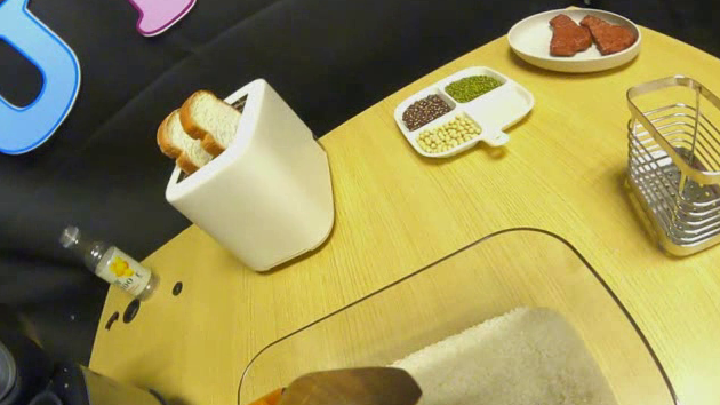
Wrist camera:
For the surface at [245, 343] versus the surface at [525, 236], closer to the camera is the surface at [525, 236].
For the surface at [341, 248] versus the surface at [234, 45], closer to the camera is the surface at [341, 248].
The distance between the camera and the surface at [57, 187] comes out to 554 mm.
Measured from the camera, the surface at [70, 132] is 501 mm away.
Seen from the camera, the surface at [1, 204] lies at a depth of 489 mm.
